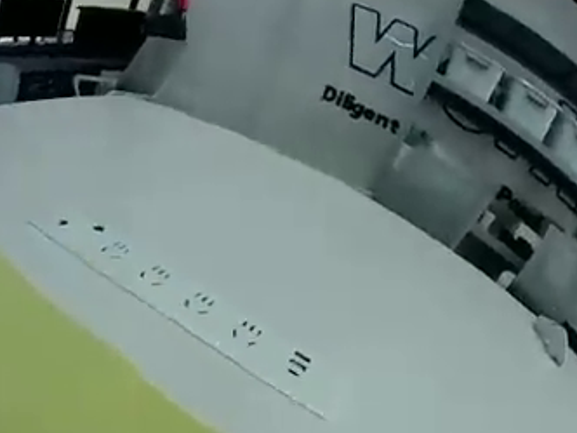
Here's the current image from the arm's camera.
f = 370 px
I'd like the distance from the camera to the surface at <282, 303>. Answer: about 29.8 centimeters
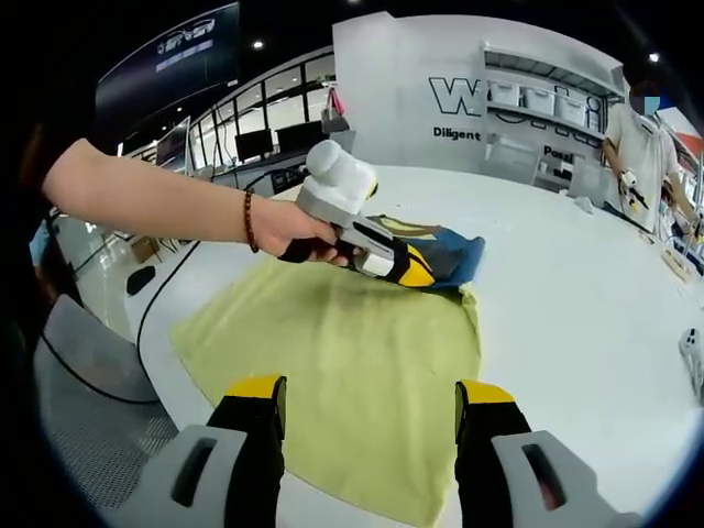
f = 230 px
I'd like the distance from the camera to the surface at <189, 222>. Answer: about 18.1 centimeters
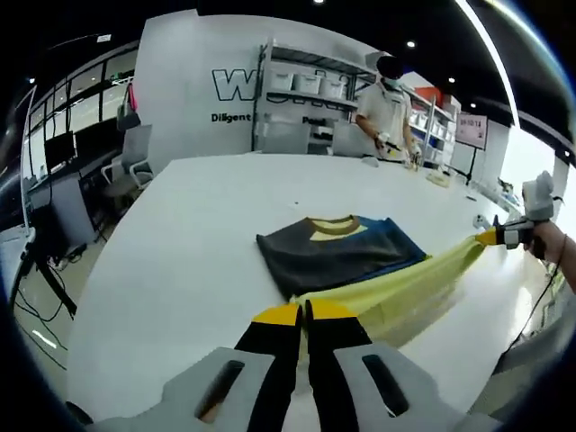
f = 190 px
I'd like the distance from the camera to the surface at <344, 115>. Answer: about 268.9 centimeters
